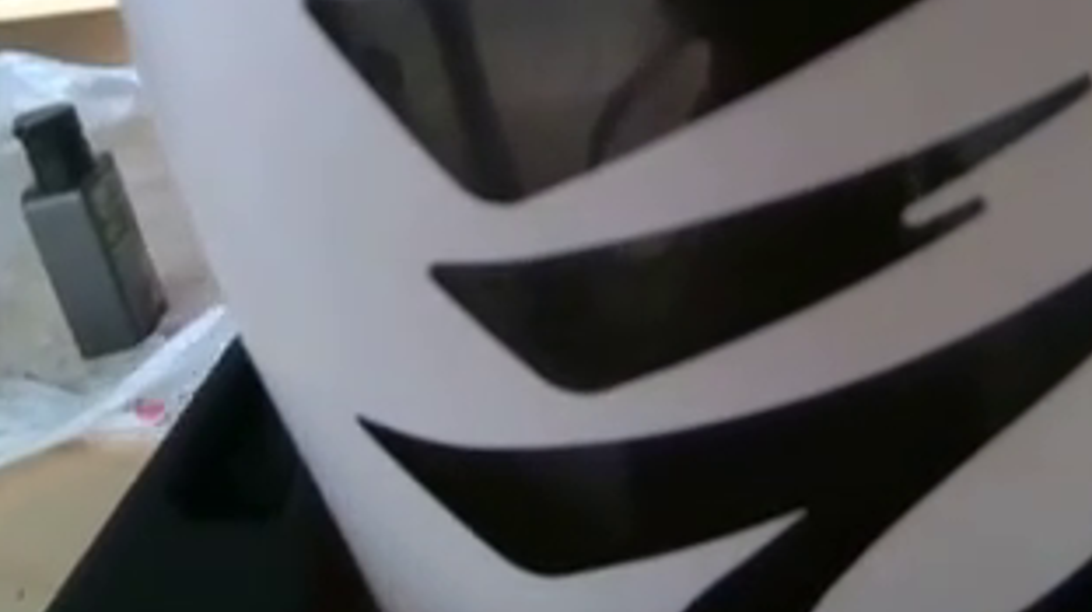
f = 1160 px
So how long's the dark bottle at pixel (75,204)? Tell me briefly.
It's about 13.8 cm long.

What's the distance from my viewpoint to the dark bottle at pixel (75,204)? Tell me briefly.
It's roughly 61.8 cm from the lens.

